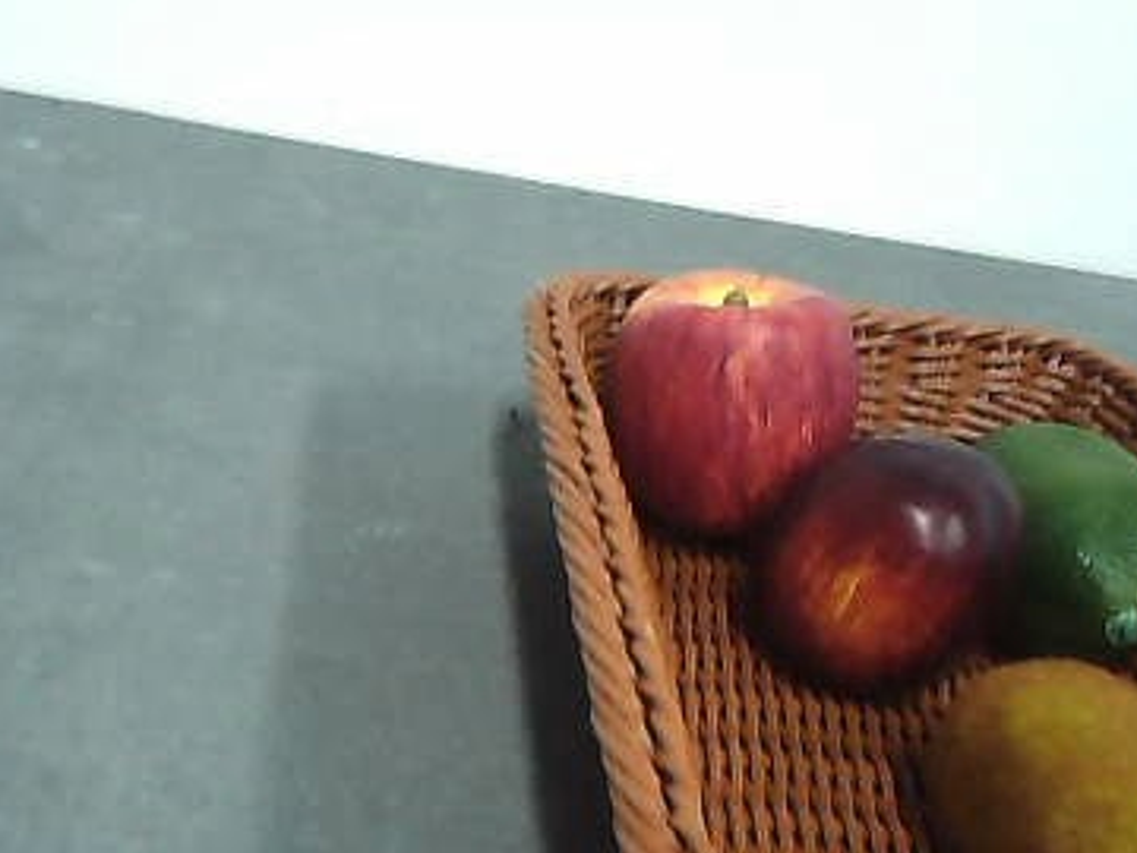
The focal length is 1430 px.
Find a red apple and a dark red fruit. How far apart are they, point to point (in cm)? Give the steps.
Red apple: pixel (731, 399), depth ~ 37.1 cm
Dark red fruit: pixel (882, 557), depth ~ 33.0 cm
Offset across the image ~ 5.1 cm
Depth offset = 37.1 - 33.0 = 4.1 cm
Total distance = sqrt(offset across the image**2 + depth offset**2) = sqrt(5.1**2 + 4.1**2) = 6.5 cm
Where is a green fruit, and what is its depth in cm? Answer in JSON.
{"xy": [1094, 538], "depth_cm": 35.5}
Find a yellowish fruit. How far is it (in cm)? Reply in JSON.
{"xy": [1100, 804], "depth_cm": 26.4}
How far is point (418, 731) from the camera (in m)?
0.332
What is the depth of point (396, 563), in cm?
39.1
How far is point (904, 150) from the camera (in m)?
0.713
